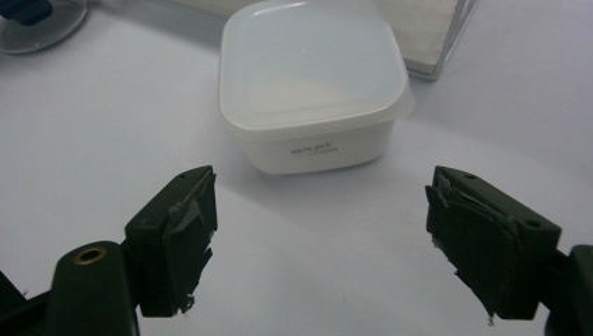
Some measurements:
| sensor-to-spot at (483, 98) distance | 9.1 in |
| sensor-to-spot at (418, 275) distance | 6.9 in |
| sensor-to-spot at (588, 151) distance | 7.9 in |
| sensor-to-spot at (442, 38) distance | 9.8 in |
| sensor-to-spot at (126, 198) distance | 9.1 in |
| sensor-to-spot at (442, 244) distance | 3.5 in |
